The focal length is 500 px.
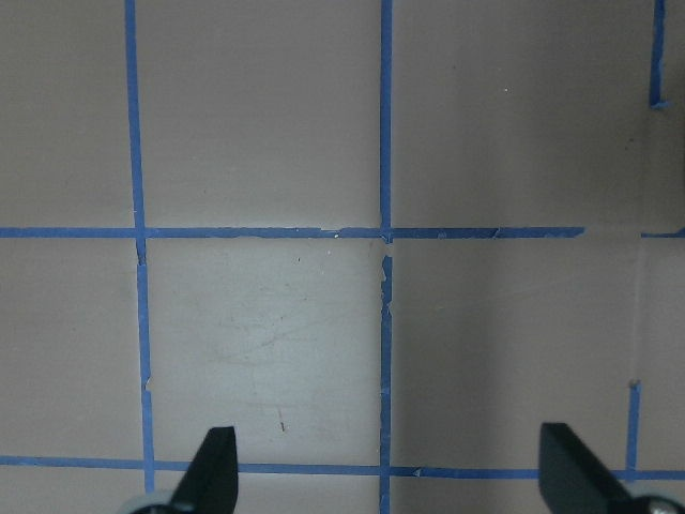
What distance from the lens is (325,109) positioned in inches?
18.12

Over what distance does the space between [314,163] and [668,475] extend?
1.512 ft

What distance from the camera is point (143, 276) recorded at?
485mm

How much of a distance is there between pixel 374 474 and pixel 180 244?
11.74 inches

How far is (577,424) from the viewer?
0.48 m

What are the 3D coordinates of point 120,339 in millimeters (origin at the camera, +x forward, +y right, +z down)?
(493, -226, 84)

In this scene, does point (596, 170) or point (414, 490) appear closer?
point (596, 170)

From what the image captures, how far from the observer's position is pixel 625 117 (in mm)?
449

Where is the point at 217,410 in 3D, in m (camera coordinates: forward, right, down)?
(0.496, -0.130, 0.155)

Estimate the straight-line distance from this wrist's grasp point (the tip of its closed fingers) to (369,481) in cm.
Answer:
37.6

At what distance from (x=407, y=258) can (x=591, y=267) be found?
17.2 cm

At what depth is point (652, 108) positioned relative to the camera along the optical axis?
1.466 feet

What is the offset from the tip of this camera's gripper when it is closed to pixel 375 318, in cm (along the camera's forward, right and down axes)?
(31.8, 1.5, 0.2)

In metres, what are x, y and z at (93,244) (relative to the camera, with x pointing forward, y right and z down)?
(0.484, -0.248, -0.011)

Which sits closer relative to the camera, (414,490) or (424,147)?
(424,147)

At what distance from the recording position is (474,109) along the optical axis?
0.45 meters

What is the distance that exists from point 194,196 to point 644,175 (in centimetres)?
42.1

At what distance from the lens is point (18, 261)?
489 mm

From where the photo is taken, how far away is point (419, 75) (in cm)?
45.3

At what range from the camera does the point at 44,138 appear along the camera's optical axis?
18.70 inches

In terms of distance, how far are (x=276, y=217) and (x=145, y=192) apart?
0.13 metres

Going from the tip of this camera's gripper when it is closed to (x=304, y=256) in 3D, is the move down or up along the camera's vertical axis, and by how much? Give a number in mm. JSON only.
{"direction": "up", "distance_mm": 58}

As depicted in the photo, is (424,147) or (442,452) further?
(442,452)

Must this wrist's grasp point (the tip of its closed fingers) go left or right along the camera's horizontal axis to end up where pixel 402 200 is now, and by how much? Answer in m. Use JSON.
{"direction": "right", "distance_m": 0.041}

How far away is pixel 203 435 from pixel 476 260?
322mm
